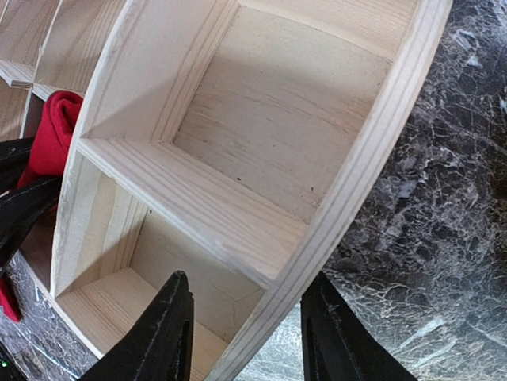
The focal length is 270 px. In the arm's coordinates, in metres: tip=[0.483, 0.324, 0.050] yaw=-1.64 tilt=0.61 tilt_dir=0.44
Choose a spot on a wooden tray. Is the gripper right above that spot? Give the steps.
Wooden tray: pixel (240, 123)
Going straight down, the gripper lands at: (274, 257)
Offset right in the image: about -0.015 m
Offset up in the image: about 0.055 m
Image right, in the arm's axes = (cos(yaw), sin(yaw)) = (cos(-1.64), sin(-1.64)) = (-0.069, -0.998)
Image up, in the arm's axes = (-sin(yaw), cos(yaw)) = (0.998, -0.069)
Move = offset right * image right + offset up * image up = -0.015 * (-0.069, -0.998) + 0.055 * (0.998, -0.069) = (0.056, 0.011) m
Goal = tip + move = (0.483, 0.324) + (0.056, 0.011) = (0.539, 0.335) m
Distance to move = sqrt(0.056^2 + 0.011^2) = 0.057 m
Lined up (within 0.02 m)? 0.057 >= 0.02, so no
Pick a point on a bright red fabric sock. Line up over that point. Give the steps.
Bright red fabric sock: pixel (62, 106)
Going straight down, the gripper lands at: (274, 257)
Offset right in the image: about -0.062 m
Offset up in the image: about 0.060 m
Image right, in the arm's axes = (cos(yaw), sin(yaw)) = (cos(-1.64), sin(-1.64)) = (-0.069, -0.998)
Image up, in the arm's axes = (-sin(yaw), cos(yaw)) = (0.998, -0.069)
Move = offset right * image right + offset up * image up = -0.062 * (-0.069, -0.998) + 0.060 * (0.998, -0.069) = (0.064, 0.058) m
Goal = tip + move = (0.483, 0.324) + (0.064, 0.058) = (0.547, 0.382) m
Distance to move = sqrt(0.064^2 + 0.058^2) = 0.086 m
Already lined up (within 0.02 m)? 0.086 >= 0.02, so no
